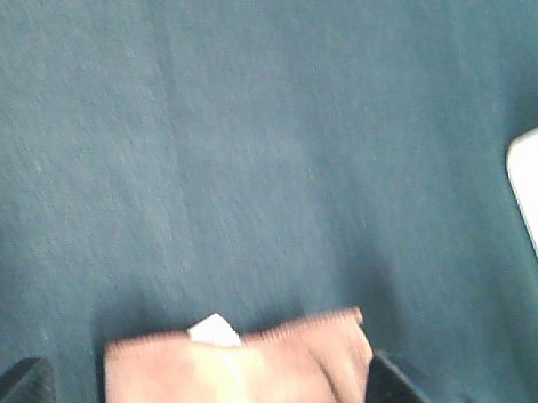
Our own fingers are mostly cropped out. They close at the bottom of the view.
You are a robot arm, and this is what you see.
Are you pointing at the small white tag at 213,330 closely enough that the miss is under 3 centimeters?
No.
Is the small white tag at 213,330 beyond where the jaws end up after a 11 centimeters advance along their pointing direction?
Yes.
